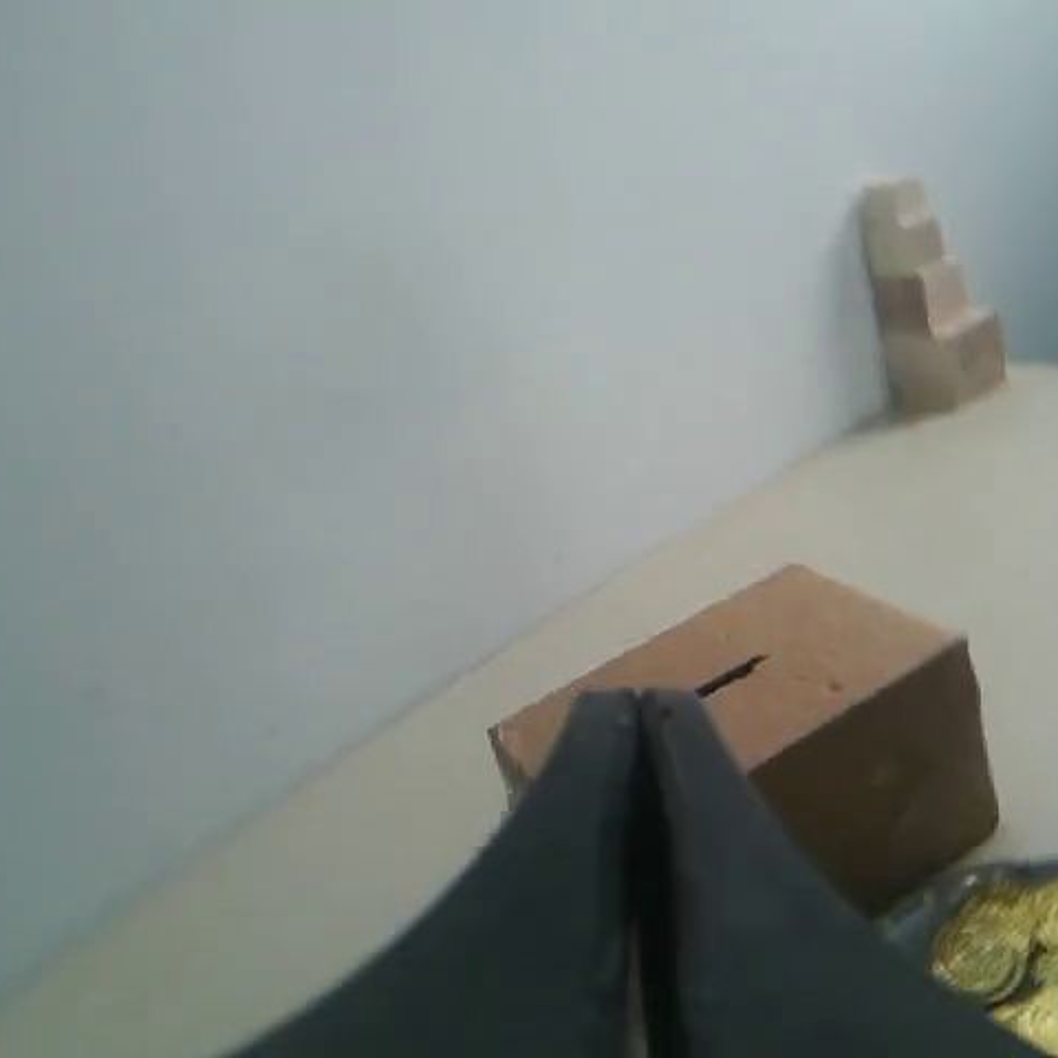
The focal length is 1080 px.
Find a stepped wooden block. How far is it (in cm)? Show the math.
Pixel: (942, 369)
Edge pixels: (890, 379), (1004, 347)
Apparent span = sqrt((1004 - 890)^2 + (379 - 347)^2) = 118 px
Physical span ≈ 11.7 cm
Depth = focal length * physical span / apparent span = 1080 * 11.7 / 118 = 107.1 cm
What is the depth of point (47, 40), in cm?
57.5
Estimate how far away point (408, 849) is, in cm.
64.4
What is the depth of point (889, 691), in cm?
47.1
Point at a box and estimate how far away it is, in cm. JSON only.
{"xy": [845, 699], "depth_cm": 47.0}
